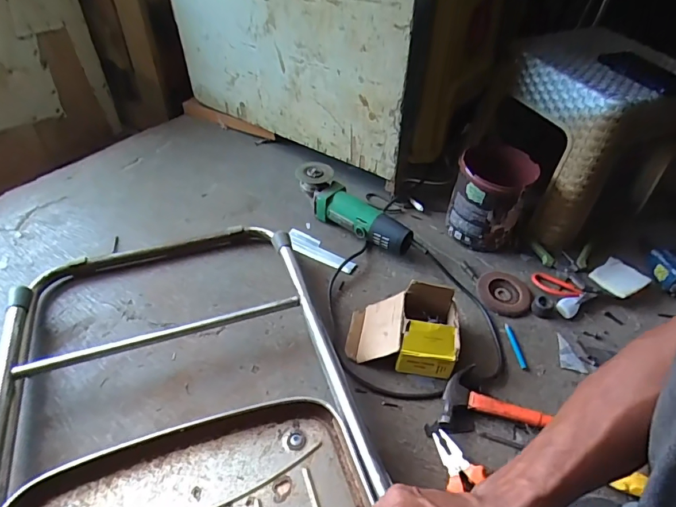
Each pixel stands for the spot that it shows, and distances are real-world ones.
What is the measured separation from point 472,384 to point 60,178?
88.6 cm

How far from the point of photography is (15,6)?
945 millimetres

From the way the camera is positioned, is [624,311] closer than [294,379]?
No

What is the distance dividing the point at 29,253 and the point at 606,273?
104.1 centimetres

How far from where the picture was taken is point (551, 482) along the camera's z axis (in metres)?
0.33

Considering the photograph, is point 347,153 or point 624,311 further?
point 347,153

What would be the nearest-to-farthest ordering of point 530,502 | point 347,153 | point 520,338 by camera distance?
1. point 530,502
2. point 520,338
3. point 347,153

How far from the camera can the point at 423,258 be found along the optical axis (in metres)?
0.81

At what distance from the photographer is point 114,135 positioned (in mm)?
1229

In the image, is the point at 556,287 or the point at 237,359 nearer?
the point at 237,359

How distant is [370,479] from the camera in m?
0.48

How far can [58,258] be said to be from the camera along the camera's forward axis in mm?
776

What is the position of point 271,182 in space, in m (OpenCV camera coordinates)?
(-0.142, -0.152, 0.943)

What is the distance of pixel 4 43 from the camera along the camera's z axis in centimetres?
95.7

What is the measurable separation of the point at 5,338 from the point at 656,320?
1.01 m

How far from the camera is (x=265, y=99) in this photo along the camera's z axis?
0.95 meters

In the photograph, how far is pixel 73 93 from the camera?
1.11 m

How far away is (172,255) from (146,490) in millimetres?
398

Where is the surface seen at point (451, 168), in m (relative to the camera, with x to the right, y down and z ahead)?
(0.255, -0.191, 0.988)

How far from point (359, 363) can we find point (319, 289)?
160 millimetres

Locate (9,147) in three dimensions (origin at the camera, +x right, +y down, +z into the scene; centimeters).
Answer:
(-76.9, -24.8, 104.4)

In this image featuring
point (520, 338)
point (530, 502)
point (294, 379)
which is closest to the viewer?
point (530, 502)

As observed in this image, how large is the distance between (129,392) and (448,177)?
0.75 metres
